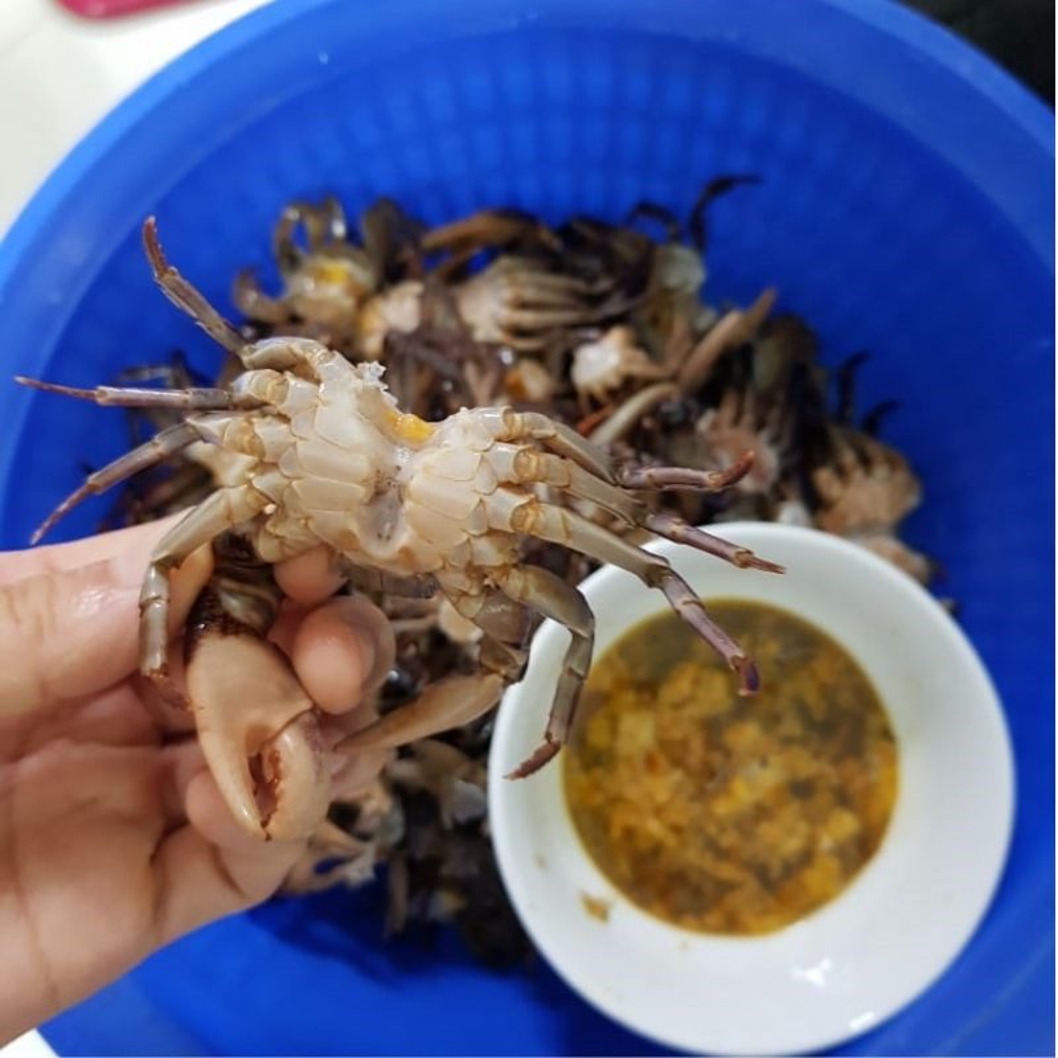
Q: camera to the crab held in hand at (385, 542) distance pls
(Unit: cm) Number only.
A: 30
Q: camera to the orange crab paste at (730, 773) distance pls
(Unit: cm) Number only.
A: 42
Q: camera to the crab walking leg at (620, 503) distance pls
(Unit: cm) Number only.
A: 30
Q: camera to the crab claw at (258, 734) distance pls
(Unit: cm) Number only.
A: 31
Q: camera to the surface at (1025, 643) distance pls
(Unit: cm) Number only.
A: 43
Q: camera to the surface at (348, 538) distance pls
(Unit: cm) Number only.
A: 30
